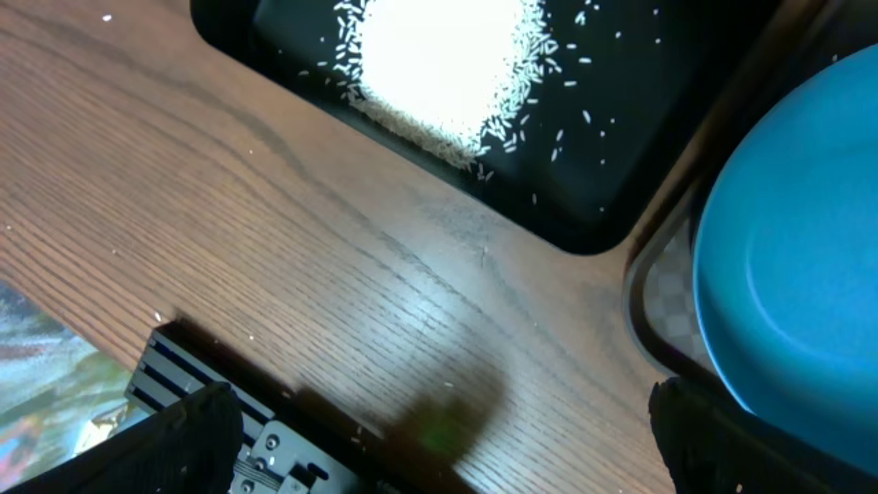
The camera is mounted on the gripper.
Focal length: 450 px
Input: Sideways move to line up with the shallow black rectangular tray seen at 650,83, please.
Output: right 4.5 inches
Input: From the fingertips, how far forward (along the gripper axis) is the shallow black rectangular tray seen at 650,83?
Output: 7.3 inches
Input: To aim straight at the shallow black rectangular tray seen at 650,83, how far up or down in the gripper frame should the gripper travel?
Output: up 1.8 inches
